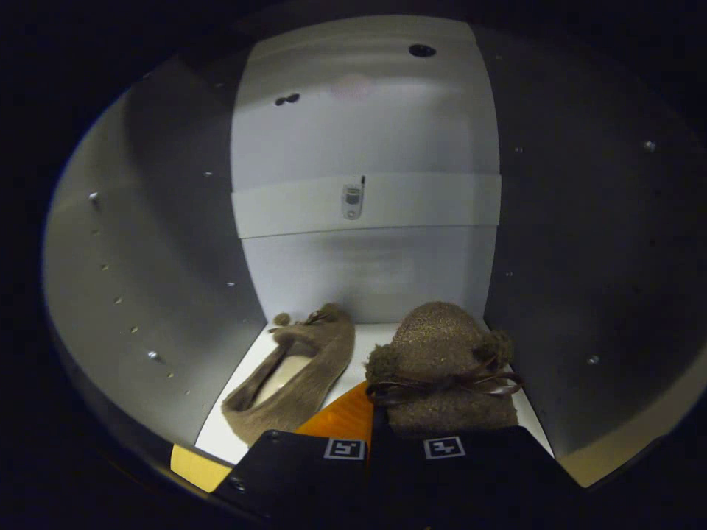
Is the surface at (203, 222) nearer to the point the photo was taken from than the surface at (555, 275)?
No.

Is the surface at (265, 380) nearer the camera than the surface at (381, 241) is?
Yes.

In this image, is the surface at (488, 235) over 600 mm away from the camera?
No.

depth from camera for the surface at (357, 178)
Roughly is fine.
Approx. 265 mm.

